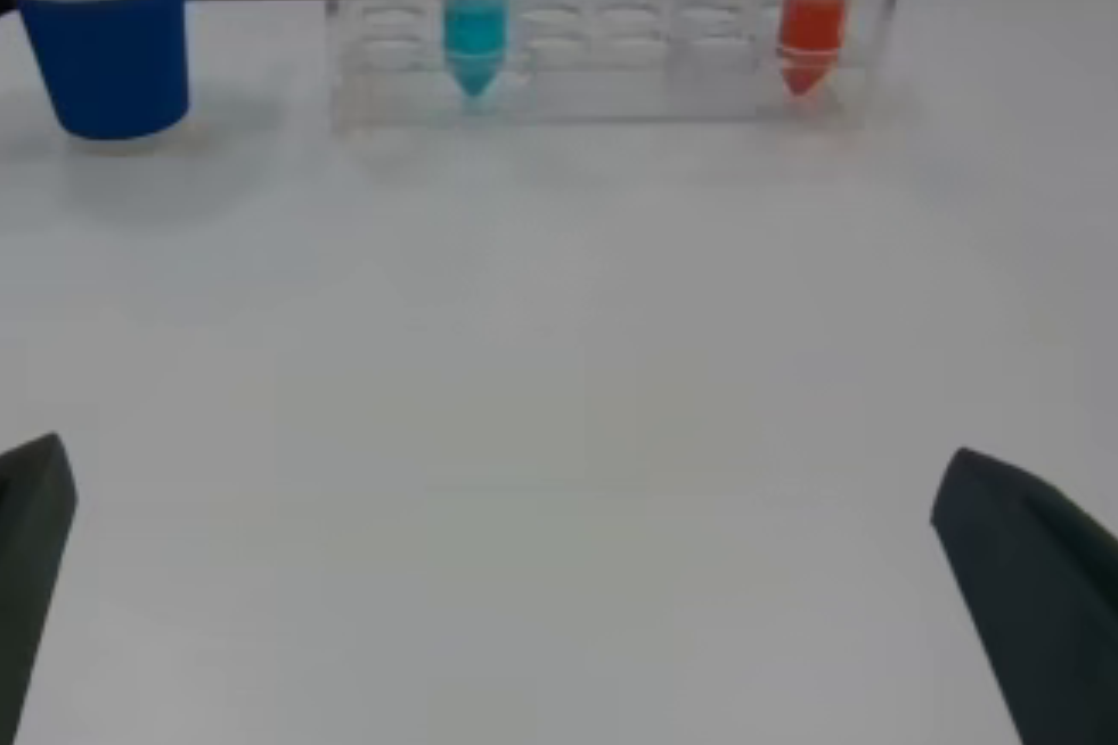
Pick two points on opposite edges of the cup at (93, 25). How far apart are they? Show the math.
True span ≈ 6.1 cm
Endpoints: (28, 28), (182, 23)
Apparent span = √((182 − 28)² + (28 − 23)²) = 154 px
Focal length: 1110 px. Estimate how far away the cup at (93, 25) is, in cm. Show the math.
Depth = focal length × true span / apparent span = 1110 × 6.1 / 154 = 44.0 cm
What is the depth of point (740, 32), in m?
0.563
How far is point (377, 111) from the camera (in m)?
0.506
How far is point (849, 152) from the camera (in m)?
0.473
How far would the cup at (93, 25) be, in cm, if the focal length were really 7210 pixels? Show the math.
Depth = focal length × true span / apparent span = 7210 × 6.1 / 154 = 285.6 cm
